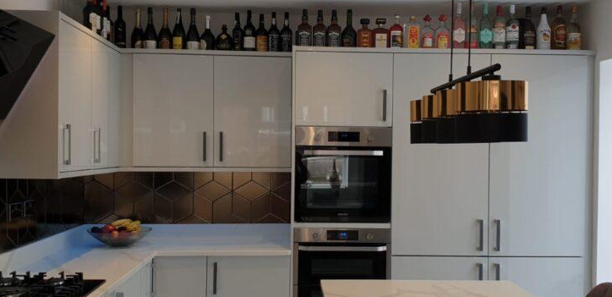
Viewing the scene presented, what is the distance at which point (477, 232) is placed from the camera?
159 inches

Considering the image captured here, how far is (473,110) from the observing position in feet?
5.67

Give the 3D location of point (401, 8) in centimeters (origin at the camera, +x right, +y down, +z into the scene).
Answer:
(62, -91, 431)

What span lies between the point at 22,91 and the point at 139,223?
1.37m

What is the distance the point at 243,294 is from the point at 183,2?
1.88 metres

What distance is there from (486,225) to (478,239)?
0.10 metres

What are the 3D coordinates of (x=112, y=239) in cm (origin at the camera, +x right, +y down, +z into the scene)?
(-118, 55, 396)

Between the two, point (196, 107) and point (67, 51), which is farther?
point (196, 107)

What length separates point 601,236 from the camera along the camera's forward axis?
402 cm

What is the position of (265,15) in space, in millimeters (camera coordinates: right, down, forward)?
(-273, -902, 4473)

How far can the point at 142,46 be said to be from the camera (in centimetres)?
427

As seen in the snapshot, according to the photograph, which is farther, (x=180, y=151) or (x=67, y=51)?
(x=180, y=151)

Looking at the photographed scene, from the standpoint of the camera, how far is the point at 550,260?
407cm

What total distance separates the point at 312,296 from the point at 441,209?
0.97m

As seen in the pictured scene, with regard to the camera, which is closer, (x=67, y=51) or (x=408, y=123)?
(x=67, y=51)

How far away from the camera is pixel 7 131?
301 centimetres

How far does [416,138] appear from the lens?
228 centimetres

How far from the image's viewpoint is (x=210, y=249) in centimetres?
401

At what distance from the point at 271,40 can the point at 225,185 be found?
1077mm

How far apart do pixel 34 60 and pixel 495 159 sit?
8.78ft

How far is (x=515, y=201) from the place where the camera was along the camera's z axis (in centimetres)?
404
